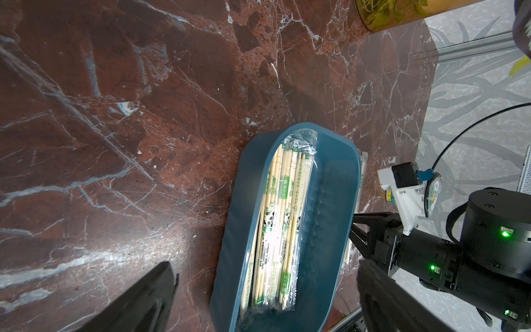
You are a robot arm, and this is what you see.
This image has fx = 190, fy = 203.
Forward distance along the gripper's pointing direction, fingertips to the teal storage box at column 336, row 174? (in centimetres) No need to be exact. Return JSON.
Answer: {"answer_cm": 17}
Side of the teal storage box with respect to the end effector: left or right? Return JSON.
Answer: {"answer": "right"}
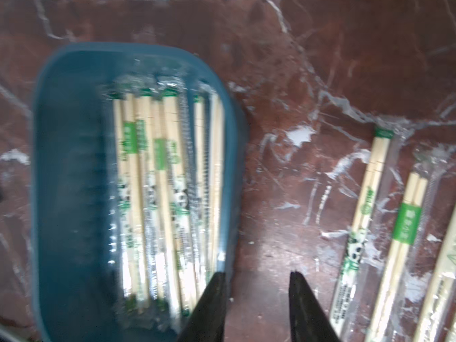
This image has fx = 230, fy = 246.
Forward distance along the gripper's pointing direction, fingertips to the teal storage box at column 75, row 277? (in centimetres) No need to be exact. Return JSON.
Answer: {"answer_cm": 8}
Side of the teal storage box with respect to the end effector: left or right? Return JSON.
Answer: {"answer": "left"}
